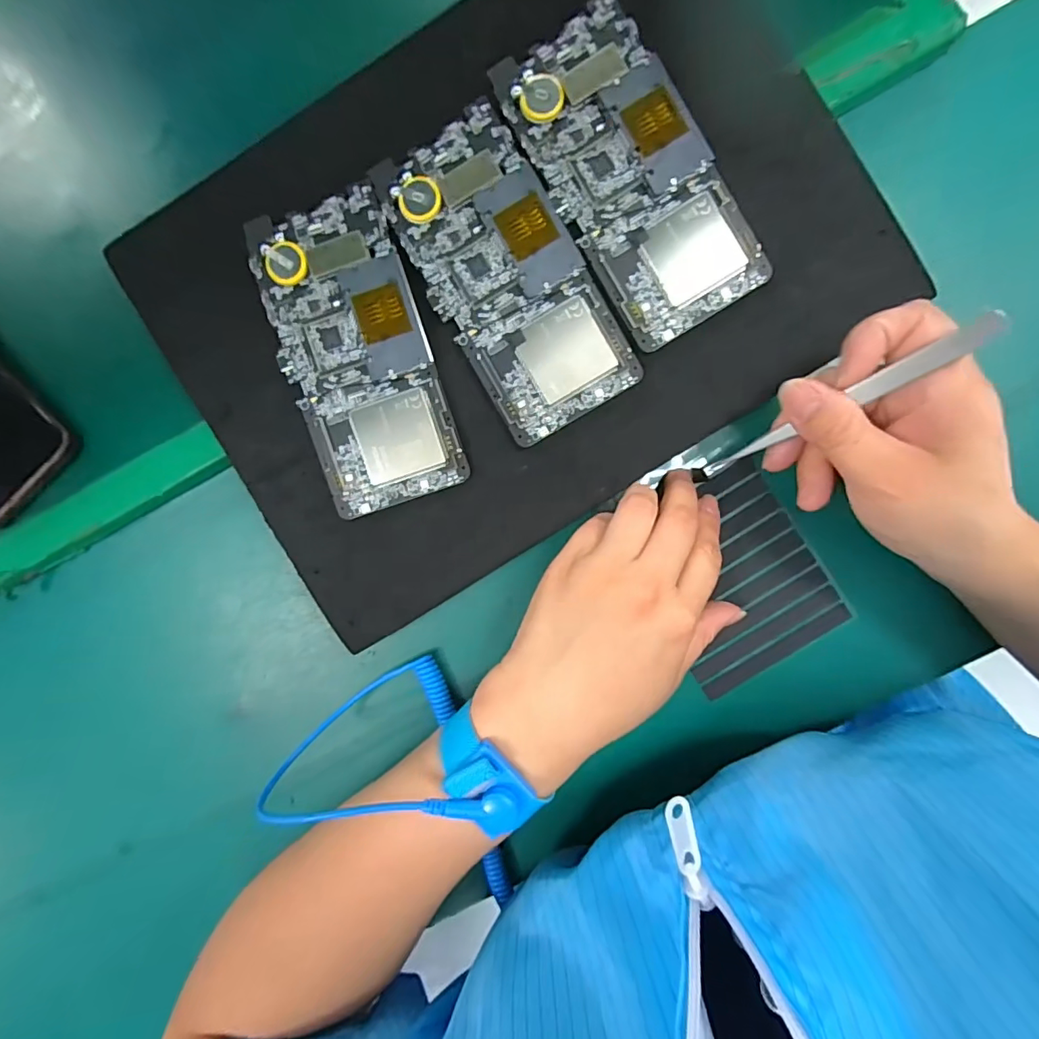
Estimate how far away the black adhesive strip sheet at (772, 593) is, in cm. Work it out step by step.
Opposite edges: (705, 484), (806, 647)
Physical span ≈ 10.7 cm
Apparent span = √((806 − 705)² + (647 − 484)²) = 192 px
Focal length ≈ 500 px
Depth = focal length × physical span / apparent span = 500 × 10.7 / 192 = 27.9 cm
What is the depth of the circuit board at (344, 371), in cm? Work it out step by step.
Opposite edges: (306, 211), (403, 503)
Physical span ≈ 15.6 cm
Apparent span = √((403 − 306)² + (503 − 211)²) = 308 px
Depth = focal length × physical span / apparent span = 500 × 15.6 / 308 = 25.3 cm
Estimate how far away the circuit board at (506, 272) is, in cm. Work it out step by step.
Opposite edges: (423, 145), (581, 417)
Physical span ≈ 15.6 cm
Apparent span = √((581 − 423)² + (417 − 145)²) = 315 px
Depth = focal length × physical span / apparent span = 500 × 15.6 / 315 = 24.8 cm
